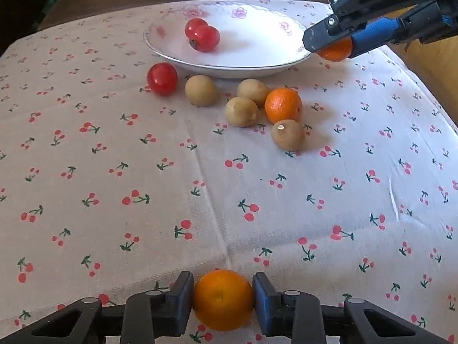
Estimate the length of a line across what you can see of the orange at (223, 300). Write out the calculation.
Physical size ≈ 3.0 cm
Edge pixels: (223, 269), (223, 331)
Size in the image = 331 - 269 = 62 px
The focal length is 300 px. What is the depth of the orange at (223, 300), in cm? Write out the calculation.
Depth = focal length * physical size / size in the image = 300 * 3.0 / 62 = 14.5 cm
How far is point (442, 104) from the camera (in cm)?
59.9
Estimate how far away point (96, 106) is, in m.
0.243
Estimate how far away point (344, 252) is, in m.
0.190
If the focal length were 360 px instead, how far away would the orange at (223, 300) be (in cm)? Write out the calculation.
Depth = focal length * physical size / size in the image = 360 * 3.0 / 62 = 17.4 cm
